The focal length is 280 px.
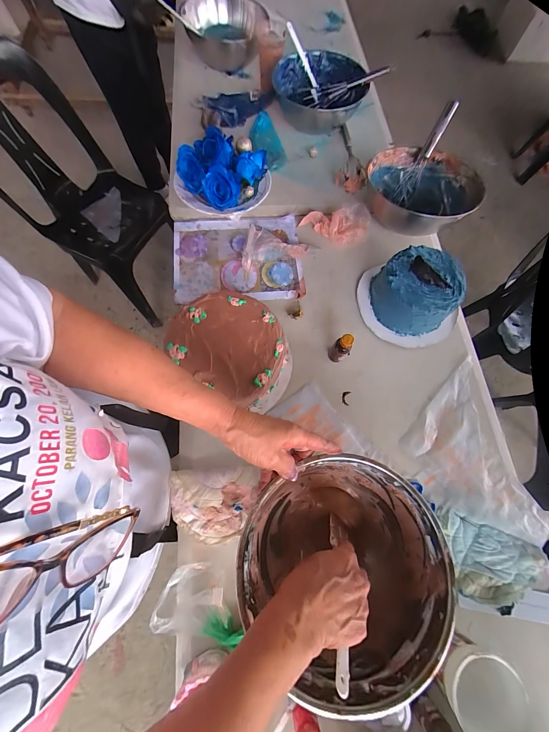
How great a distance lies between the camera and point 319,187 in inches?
27.24

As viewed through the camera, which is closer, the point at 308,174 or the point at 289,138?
the point at 308,174

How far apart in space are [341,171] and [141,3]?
3.281 ft

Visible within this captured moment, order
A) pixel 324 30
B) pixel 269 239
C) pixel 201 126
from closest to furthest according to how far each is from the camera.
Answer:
pixel 269 239
pixel 201 126
pixel 324 30

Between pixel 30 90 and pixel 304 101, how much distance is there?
5.749ft

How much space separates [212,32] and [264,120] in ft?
1.146

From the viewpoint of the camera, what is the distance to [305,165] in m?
0.709

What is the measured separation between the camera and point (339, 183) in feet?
2.149

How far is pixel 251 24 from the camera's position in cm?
76.3

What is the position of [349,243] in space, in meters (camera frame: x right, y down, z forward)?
(0.168, -0.273, 0.618)

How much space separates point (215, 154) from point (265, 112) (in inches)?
13.67

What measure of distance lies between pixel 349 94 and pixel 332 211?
0.342 metres

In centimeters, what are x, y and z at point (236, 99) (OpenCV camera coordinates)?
(-10.4, -73.1, 76.1)

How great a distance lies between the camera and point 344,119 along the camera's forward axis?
2.279ft

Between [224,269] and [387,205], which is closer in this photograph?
[387,205]

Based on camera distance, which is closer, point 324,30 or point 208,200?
point 208,200

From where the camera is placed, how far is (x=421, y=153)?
2.053 feet

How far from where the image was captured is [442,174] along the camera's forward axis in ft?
2.101

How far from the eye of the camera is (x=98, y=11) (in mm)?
849

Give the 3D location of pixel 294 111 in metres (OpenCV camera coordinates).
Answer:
(0.053, -0.663, 0.723)

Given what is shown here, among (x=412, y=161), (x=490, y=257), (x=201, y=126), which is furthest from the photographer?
(x=490, y=257)

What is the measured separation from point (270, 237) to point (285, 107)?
45.0 cm

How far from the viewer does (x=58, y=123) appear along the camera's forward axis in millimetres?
1650
